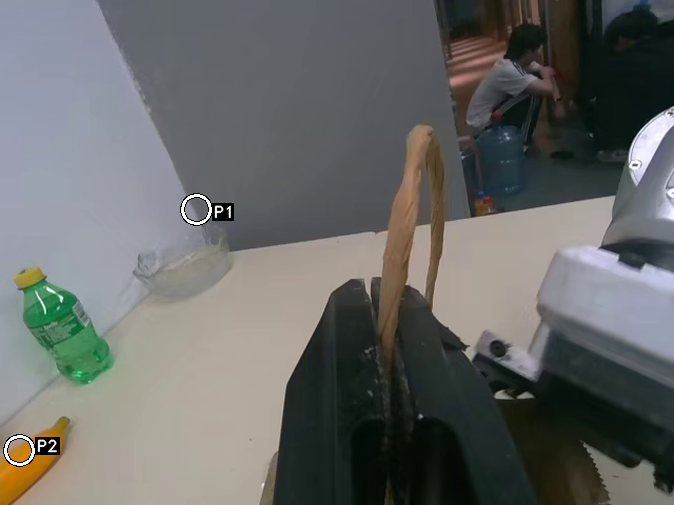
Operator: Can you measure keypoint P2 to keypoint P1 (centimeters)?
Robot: roughly 52.8 cm
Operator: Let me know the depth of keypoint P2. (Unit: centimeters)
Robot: roughly 40.5 cm
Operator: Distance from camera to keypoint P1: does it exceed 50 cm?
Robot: yes
